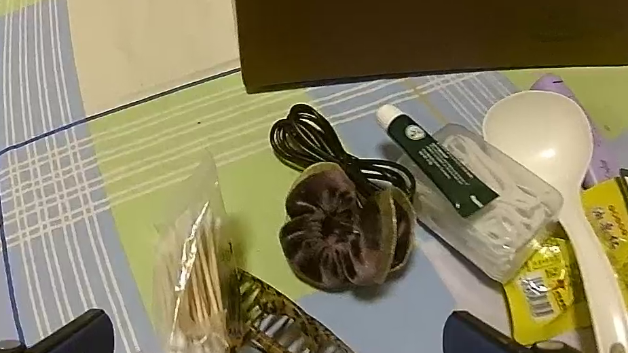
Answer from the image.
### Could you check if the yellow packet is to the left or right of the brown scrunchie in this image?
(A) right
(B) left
A

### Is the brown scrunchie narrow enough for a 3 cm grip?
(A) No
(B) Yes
A

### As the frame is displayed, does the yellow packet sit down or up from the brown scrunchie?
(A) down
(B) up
A

